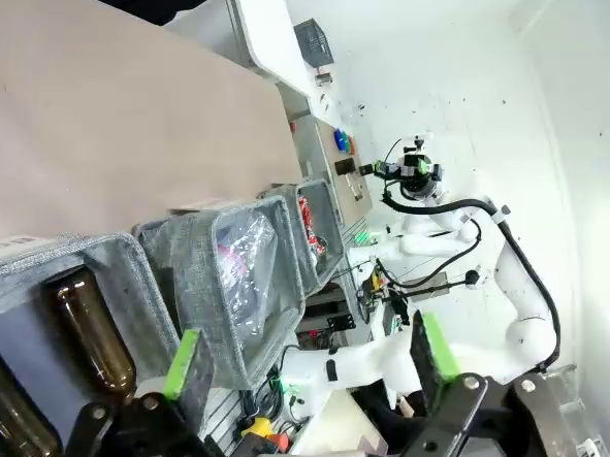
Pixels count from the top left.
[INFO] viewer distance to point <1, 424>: 18 cm.
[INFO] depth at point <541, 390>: 9 cm.
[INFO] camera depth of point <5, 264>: 19 cm.
